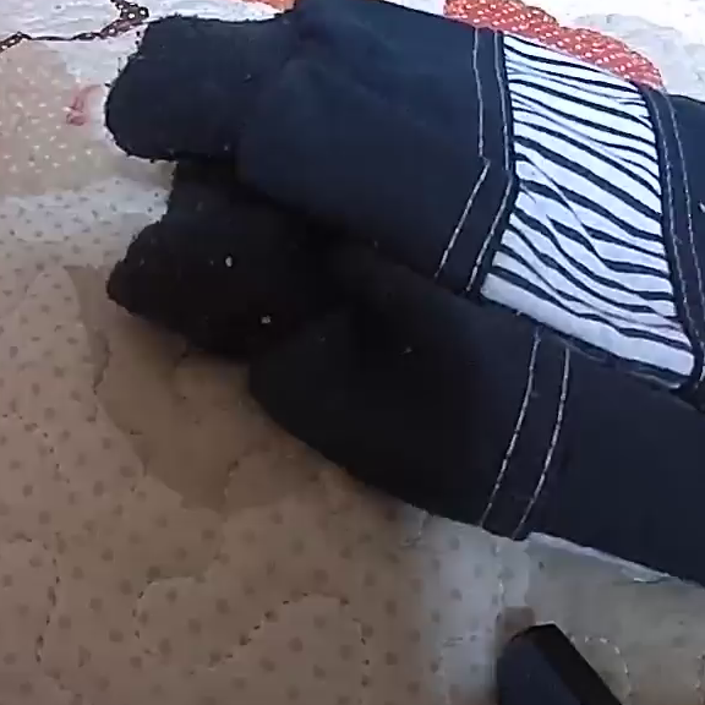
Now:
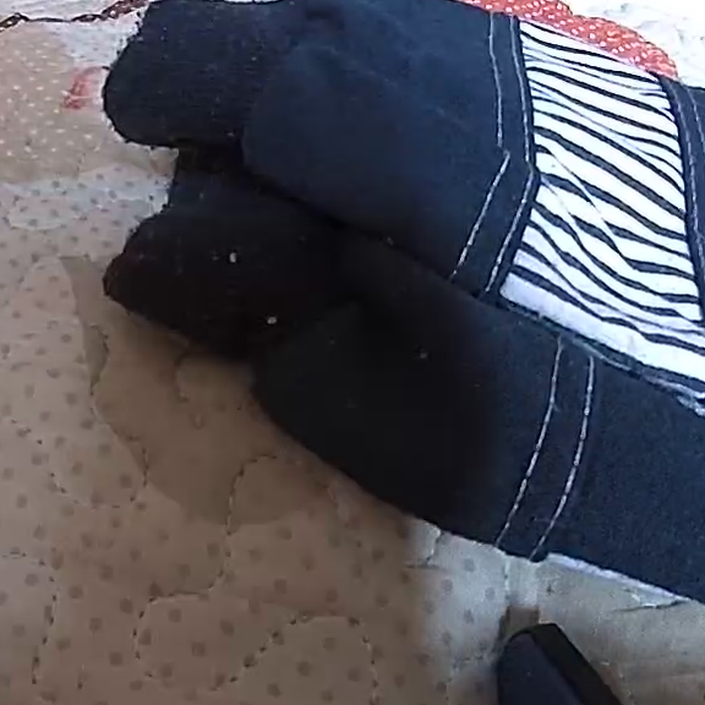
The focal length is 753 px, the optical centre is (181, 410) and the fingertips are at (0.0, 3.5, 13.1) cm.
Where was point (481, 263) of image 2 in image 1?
[461, 265]
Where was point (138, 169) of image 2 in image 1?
[138, 182]
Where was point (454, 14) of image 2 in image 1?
[440, 30]
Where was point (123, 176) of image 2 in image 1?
[123, 190]
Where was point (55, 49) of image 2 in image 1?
[57, 67]
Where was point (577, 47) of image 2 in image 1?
[559, 59]
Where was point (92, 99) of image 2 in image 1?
[93, 115]
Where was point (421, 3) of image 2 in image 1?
[408, 20]
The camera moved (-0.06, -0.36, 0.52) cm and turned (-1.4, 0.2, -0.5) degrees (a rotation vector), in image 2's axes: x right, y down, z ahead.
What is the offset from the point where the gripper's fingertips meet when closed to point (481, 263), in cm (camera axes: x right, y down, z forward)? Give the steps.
In image 1: (461, 265)
Lens distortion: significant, but it mostly cancels in the depth
Without the rotation = (461, 265) rotated by (1.4, -0.2, 0.5) degrees = (461, 248)
Shift in x = 461 − 481 = -20 px
Pixels from centre = 461 − 181 = 280 px
Depth = (focal length × move right − pixels from centre × move ahead) ÷ shift = (753 × (-0.06) − 280 × 0.52) ÷ (-20) = (-45.18 − 145.6) ÷ (-20) = -190.78 ÷ (-20) = 9.5 cm
Right of the camera ≈ 4.1 cm
Down from the camera ≈ -2.0 cm
Offset = (right, down, depth) − fingertips = (4.1, -2.0, 9.5) − (0.0, 3.5, 13.1) = (4.1, -5.5, -3.6) cm
Is that point where the fingertips would close? no
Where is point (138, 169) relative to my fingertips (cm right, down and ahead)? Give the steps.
In image 1: (138, 182)
Lens distortion: too large to triangulate
Estimated depth ≈ 16.0 cm
Right of the camera ≈ -0.9 cm
Down from the camera ≈ -5.3 cm
Offset = (right, down, depth) − fingertips = (-0.9, -5.3, 16.0) − (0.0, 3.5, 13.1) = (-0.9, -8.8, 2.9) cm
Is that point where the fingertips would close? no
